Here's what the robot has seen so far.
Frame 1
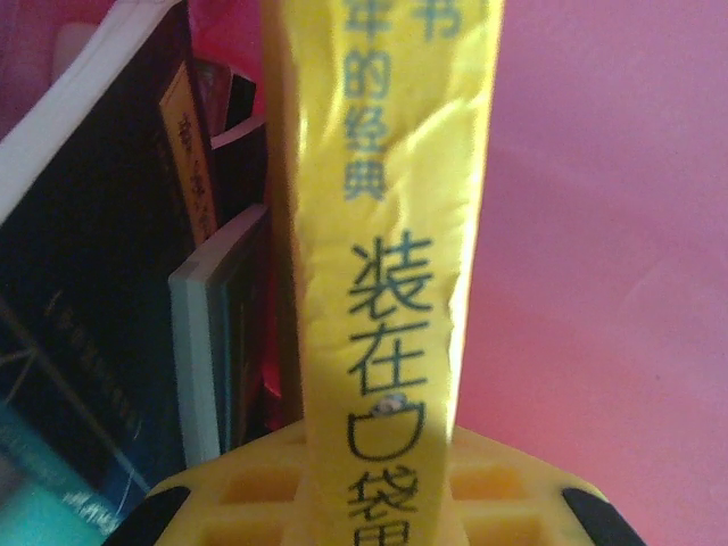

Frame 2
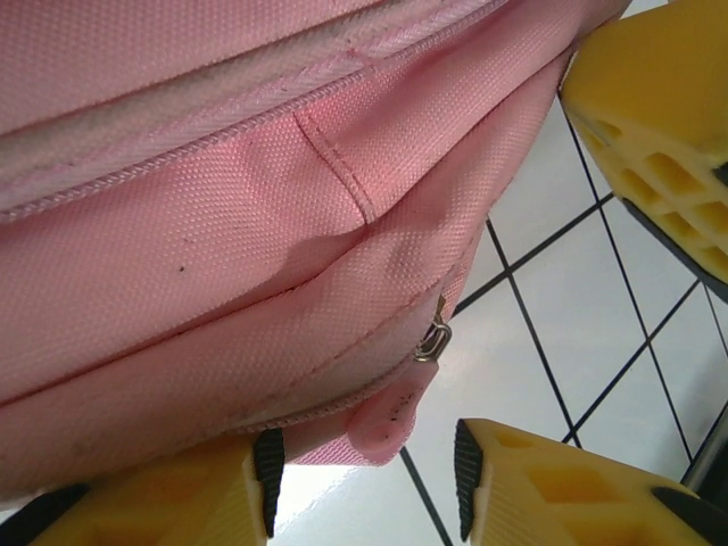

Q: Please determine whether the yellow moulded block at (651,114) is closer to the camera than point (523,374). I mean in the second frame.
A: yes
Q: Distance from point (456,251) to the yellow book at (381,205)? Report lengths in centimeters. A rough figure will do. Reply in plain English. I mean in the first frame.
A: Point (456,251) lies at a distance from the yellow book at (381,205) of about 1cm.
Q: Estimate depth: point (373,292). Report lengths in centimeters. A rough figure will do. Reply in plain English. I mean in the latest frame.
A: From the lens, point (373,292) is about 6cm away.
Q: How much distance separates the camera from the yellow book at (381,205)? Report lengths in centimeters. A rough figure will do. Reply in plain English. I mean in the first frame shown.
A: Seen from the camera, the yellow book at (381,205) lies at a depth of 5cm.
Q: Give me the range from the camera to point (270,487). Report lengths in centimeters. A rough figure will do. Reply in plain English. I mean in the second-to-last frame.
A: Point (270,487) has a depth from the camera of 7cm.
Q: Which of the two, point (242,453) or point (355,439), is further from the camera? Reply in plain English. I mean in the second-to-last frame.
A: Depth comparison of point (242,453) and point (355,439): the farther is point (242,453).
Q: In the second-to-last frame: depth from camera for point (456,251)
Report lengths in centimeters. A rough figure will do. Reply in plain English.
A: The camera sees point (456,251) at a depth of 5cm.
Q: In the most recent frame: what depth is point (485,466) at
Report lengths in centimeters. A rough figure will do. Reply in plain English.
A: Relative to the camera, point (485,466) sits at a depth of 7cm.
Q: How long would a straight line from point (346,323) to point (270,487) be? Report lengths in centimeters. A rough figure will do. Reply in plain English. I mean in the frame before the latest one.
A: In the real scene, point (346,323) and point (270,487) are separated by 4cm, point to point.
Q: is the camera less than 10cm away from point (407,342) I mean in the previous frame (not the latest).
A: yes
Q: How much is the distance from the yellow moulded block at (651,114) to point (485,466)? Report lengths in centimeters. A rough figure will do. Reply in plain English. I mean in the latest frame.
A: Taking depth into account, the yellow moulded block at (651,114) and point (485,466) are 7cm apart.
